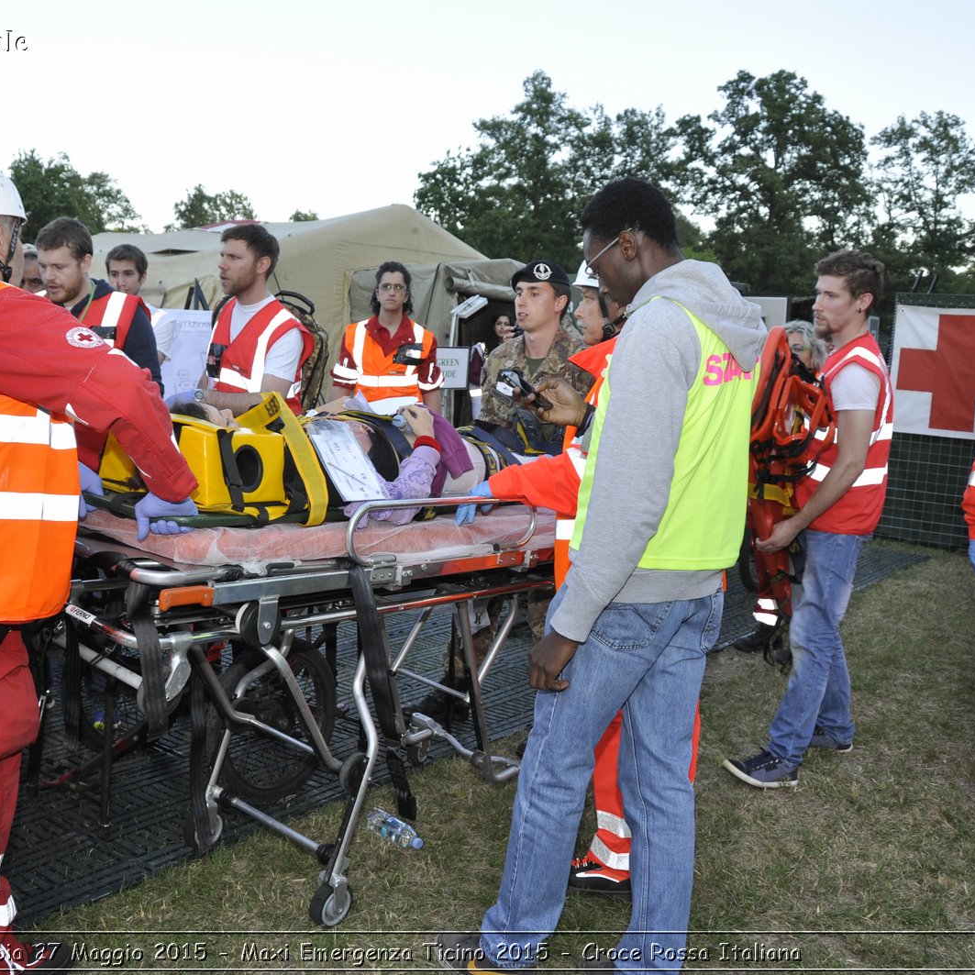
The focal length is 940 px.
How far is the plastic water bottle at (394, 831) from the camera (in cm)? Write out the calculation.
Opposite edges: (367, 814), (423, 847)
True span: about 24.6 cm
Span in pixels = sqrt((423 - 367)^2 + (847 - 814)^2) = 65 px
Distance from the camera = focal length * true span / span in pixels = 940 * 24.6 / 65 = 355.8 cm
